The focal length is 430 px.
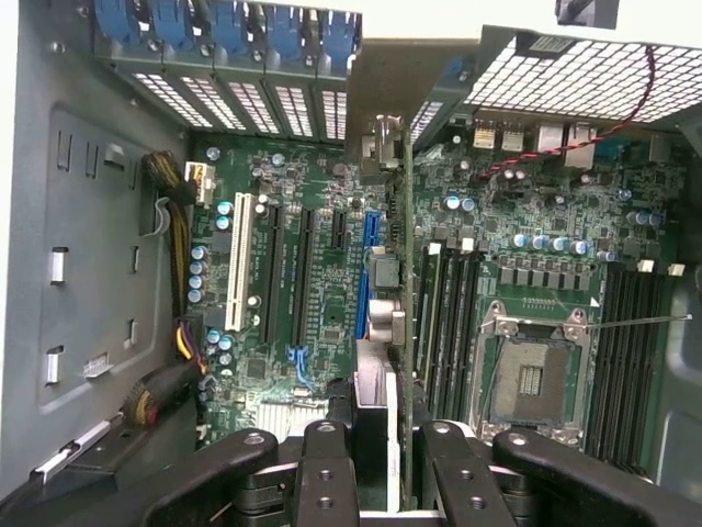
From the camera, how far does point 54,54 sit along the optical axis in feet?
0.482

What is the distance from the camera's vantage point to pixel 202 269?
27.3cm

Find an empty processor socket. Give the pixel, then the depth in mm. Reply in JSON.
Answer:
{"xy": [532, 379], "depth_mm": 287}

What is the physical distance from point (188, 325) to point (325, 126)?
14.1 centimetres

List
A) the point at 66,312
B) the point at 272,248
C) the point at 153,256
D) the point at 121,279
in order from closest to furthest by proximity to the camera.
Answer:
the point at 66,312 < the point at 121,279 < the point at 153,256 < the point at 272,248

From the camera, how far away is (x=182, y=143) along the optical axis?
264 mm

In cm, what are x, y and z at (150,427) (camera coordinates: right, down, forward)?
(-9.9, 7.9, 21.4)

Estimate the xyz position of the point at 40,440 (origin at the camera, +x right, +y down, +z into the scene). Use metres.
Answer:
(-0.115, 0.064, 0.158)

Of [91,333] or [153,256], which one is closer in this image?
[91,333]

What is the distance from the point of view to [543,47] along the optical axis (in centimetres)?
14.4

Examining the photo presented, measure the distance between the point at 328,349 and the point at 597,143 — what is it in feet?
0.702

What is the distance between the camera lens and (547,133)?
0.827 ft

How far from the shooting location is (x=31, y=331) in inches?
5.86

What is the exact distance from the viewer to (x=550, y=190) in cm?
27.8

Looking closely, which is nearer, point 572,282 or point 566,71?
point 566,71

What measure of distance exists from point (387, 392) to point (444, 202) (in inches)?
7.27

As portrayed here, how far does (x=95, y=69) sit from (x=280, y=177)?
0.403ft

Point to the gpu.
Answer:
[405, 198]

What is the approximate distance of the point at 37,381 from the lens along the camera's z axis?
0.154 meters
